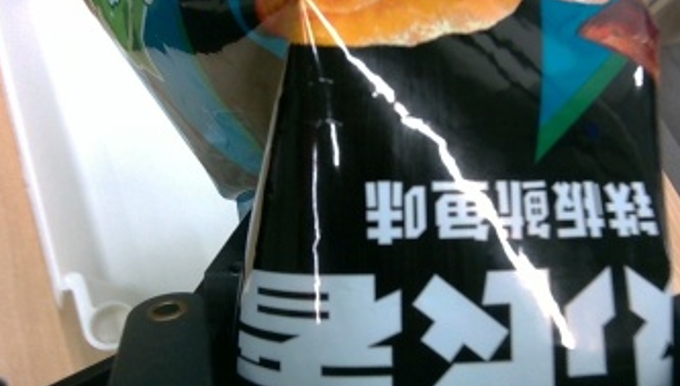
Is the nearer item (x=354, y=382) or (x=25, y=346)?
(x=354, y=382)

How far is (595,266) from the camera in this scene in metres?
0.06

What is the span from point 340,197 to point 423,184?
0.01 meters

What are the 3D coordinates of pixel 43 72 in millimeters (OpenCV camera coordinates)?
(-184, -75, 291)

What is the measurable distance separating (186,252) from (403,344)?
24.1 centimetres

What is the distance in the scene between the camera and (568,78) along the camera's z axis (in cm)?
6.1

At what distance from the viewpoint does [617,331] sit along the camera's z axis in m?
0.06

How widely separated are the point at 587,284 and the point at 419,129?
32 mm

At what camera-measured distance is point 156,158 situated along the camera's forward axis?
0.30 metres

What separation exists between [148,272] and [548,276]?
254 mm

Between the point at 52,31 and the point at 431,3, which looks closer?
the point at 431,3

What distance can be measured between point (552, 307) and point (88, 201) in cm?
27.9

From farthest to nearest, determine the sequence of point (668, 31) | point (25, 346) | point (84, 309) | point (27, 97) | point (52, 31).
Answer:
point (668, 31) > point (52, 31) > point (27, 97) > point (25, 346) > point (84, 309)

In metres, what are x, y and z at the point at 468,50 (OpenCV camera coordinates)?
(0.018, -0.020, 0.061)

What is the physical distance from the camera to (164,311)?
7.9 cm

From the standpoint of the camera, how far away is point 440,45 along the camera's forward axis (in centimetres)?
6.1

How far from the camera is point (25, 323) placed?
0.792 feet

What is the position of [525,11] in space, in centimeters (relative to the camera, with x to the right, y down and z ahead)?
(2.7, -2.6, 6.1)

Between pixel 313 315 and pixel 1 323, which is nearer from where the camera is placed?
pixel 313 315

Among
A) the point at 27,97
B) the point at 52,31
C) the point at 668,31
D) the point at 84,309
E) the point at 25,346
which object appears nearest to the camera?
the point at 84,309

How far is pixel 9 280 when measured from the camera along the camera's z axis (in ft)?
0.81

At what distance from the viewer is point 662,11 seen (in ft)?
3.95
